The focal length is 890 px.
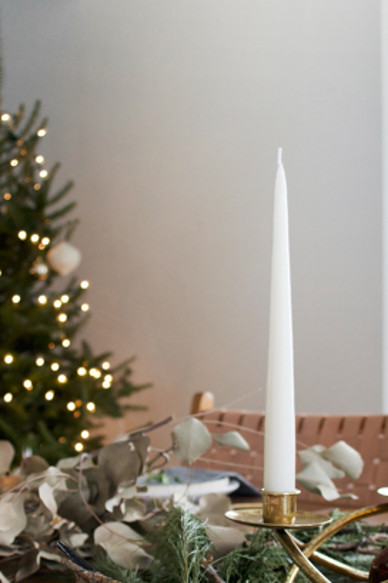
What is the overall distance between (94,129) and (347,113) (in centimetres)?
149

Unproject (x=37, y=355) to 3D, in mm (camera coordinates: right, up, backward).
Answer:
(-657, -268, -3712)

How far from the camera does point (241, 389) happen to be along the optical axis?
11.5 feet

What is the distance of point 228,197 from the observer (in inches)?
145

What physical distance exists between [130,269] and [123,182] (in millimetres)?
400

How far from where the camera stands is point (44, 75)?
4.60 meters

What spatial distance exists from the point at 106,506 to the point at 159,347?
3.24 meters

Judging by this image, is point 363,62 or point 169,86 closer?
point 363,62

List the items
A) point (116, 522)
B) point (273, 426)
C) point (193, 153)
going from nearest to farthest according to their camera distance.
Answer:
point (273, 426) < point (116, 522) < point (193, 153)

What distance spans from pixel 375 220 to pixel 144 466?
2.49m

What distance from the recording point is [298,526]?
48 centimetres

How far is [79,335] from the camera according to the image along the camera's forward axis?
14.3 feet

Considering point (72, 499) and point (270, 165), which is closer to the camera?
point (72, 499)

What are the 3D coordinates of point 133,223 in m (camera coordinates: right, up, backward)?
(-0.28, 0.30, -4.11)

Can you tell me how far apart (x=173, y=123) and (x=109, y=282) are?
2.58ft

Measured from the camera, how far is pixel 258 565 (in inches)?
26.1

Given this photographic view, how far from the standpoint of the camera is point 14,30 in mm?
4771

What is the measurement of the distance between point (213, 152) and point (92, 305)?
1.00 m

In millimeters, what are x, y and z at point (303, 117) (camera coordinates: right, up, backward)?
(400, 625, -3391)

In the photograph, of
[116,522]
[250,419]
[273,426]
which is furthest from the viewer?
[250,419]

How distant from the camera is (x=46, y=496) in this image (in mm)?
674

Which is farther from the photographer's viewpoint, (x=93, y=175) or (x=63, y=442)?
(x=93, y=175)

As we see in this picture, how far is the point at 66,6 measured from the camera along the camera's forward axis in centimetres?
450
